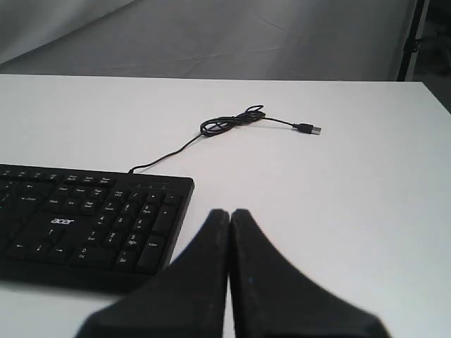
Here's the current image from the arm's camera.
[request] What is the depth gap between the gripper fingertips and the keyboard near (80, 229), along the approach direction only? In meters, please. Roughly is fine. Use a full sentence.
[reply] Counting only the direction the gripper points, the keyboard near (80, 229) is ahead of the jaw tips by 0.19 m.
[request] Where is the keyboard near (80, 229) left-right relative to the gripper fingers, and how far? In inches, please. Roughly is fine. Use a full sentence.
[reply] Compared with the fingertips, the keyboard near (80, 229) sits off to the side by 5 in left.
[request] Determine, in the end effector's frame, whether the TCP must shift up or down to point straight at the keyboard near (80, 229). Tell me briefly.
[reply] The gripper should go down.
